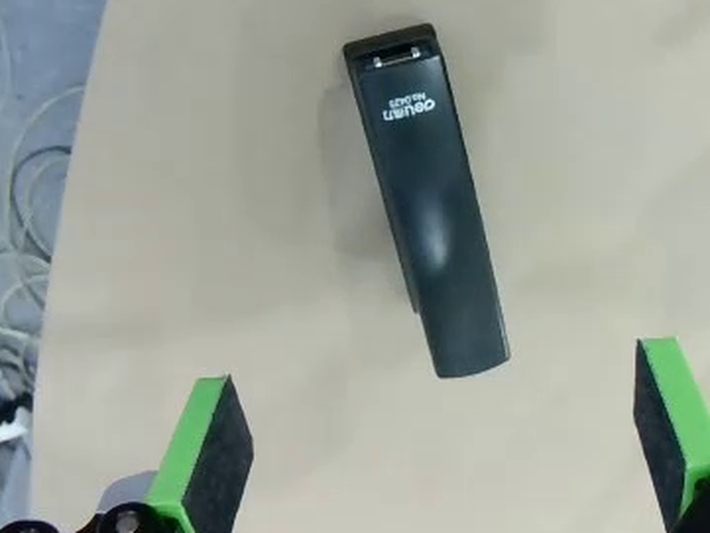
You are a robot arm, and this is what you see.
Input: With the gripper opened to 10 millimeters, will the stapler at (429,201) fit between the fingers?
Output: no
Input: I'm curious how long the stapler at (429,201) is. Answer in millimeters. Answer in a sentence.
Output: The physical length of the stapler at (429,201) comes to roughly 118 millimeters.
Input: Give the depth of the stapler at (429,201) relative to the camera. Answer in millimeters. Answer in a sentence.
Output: In camera coordinates, the stapler at (429,201) has a depth of 220 millimeters.
